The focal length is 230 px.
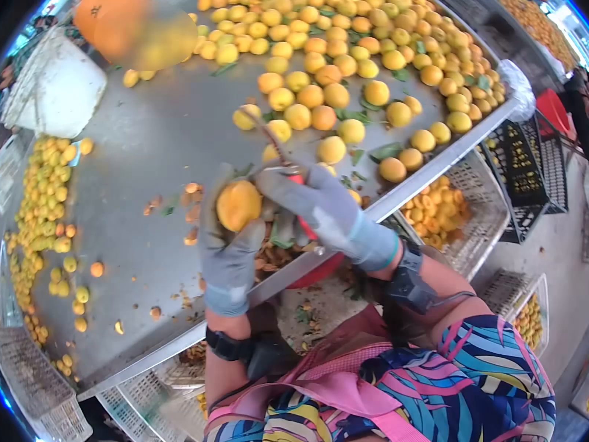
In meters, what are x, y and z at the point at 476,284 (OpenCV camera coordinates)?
(0.754, 0.257, 0.688)

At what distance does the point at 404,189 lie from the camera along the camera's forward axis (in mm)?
321

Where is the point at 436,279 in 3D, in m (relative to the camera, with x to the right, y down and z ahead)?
(0.174, 0.071, 0.232)

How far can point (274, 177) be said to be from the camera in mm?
199

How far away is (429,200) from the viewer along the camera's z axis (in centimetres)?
62.4

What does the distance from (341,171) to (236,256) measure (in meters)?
0.24

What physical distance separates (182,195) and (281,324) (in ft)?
1.86

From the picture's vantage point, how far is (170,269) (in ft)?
1.23

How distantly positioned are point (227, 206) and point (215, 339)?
16.5 cm

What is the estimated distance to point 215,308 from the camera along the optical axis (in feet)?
0.78

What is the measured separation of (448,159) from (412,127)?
11.1 centimetres

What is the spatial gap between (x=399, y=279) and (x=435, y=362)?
12.7cm

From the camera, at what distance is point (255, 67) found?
0.42 meters

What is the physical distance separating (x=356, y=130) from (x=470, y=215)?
0.65 metres

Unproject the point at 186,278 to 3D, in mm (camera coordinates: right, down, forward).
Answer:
(-197, 101, 369)

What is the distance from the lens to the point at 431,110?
374 millimetres

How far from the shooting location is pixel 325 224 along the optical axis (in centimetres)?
20.0

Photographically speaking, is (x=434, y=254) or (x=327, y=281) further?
(x=327, y=281)

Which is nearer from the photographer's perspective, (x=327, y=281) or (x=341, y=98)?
(x=341, y=98)

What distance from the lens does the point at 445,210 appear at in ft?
2.04
